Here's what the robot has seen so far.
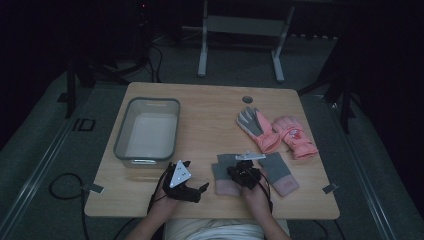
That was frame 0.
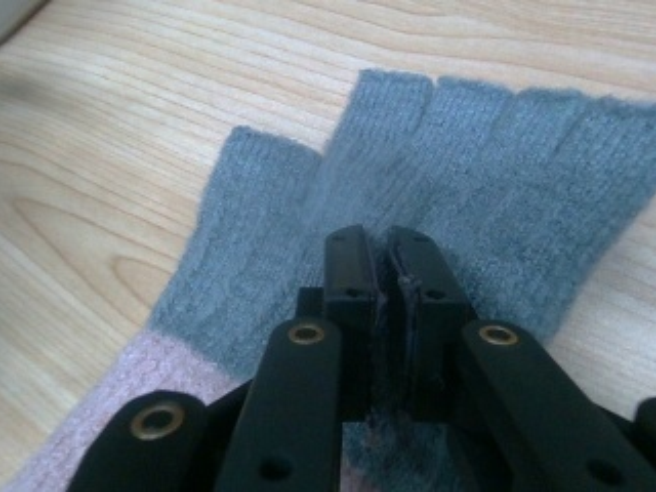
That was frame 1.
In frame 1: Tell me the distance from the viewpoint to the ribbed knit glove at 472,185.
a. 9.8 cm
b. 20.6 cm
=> a
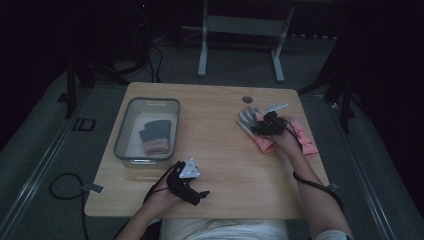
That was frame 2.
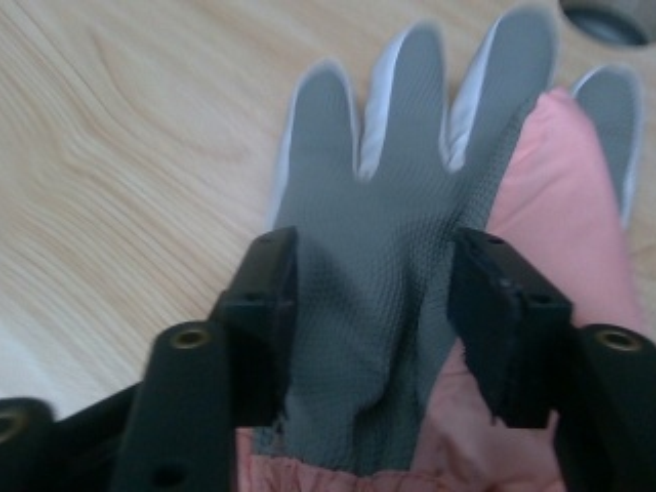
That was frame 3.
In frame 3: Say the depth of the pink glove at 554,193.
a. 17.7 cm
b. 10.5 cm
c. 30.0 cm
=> b
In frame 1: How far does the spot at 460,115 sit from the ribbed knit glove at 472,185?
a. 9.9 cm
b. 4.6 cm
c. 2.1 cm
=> c
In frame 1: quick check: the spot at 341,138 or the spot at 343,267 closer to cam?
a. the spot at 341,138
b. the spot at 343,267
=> b
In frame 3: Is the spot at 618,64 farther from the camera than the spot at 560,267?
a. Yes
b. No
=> a
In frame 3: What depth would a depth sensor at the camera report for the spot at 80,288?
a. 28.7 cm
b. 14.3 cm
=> b
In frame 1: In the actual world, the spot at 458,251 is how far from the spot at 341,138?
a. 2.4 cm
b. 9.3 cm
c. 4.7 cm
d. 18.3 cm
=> c
